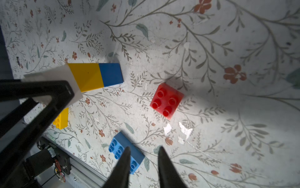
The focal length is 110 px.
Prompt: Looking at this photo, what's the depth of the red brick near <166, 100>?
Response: About 0.131 m from the camera.

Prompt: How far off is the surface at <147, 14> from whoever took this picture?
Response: 0.140 m from the camera.

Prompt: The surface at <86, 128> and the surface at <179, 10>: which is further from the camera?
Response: The surface at <86, 128> is deeper.

